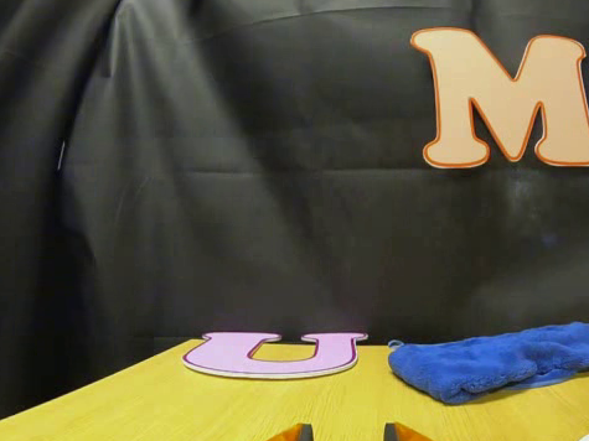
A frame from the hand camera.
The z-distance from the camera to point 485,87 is 65 cm.
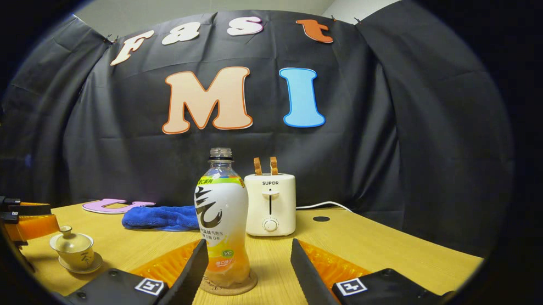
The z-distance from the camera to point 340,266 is 9 cm.
